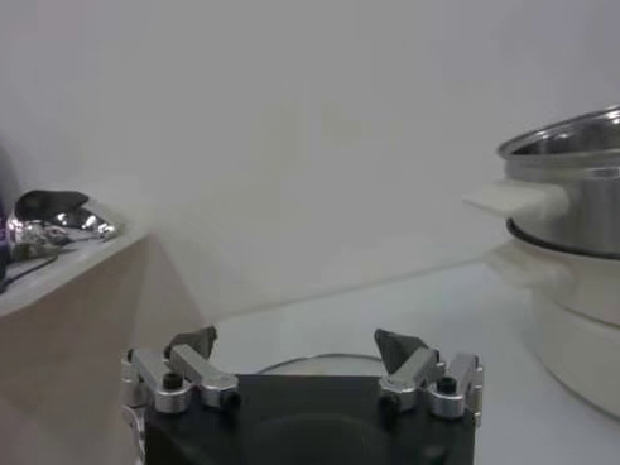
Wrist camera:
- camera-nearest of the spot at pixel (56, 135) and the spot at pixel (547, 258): The spot at pixel (547, 258)
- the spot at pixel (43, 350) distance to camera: 82.8cm
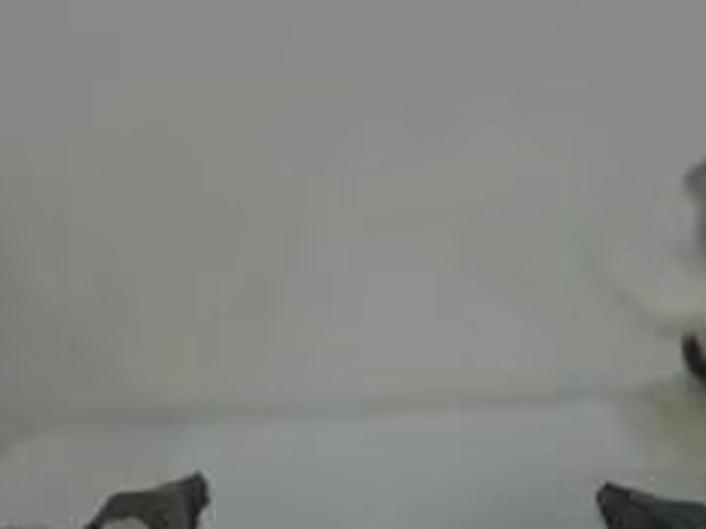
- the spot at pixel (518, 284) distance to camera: 74.6cm
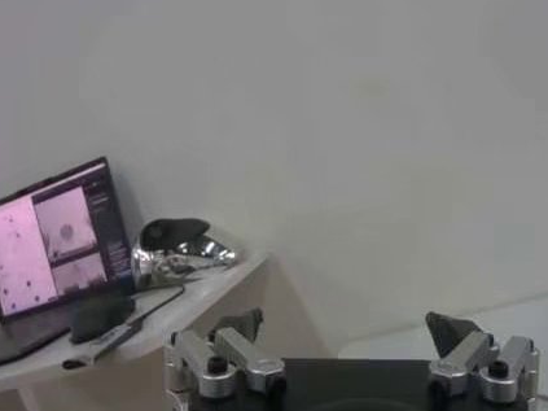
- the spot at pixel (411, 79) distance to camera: 64.5cm
